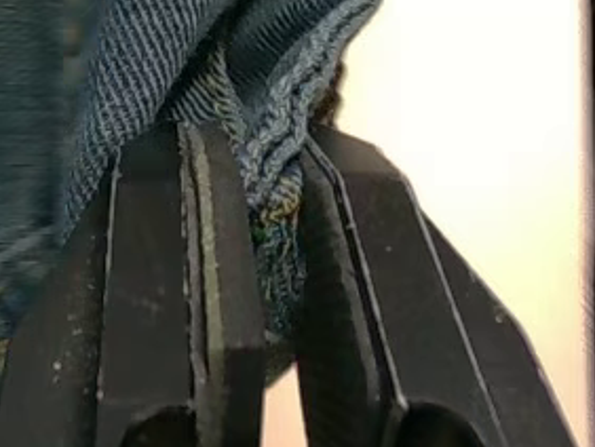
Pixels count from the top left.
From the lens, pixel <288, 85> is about 0.094 meters away.
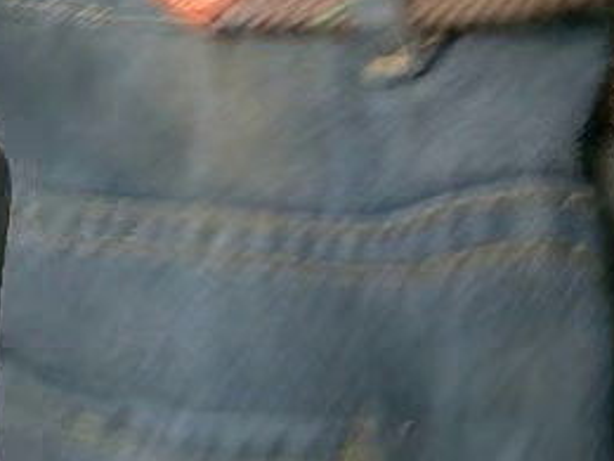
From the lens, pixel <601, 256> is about 0.122 meters away.
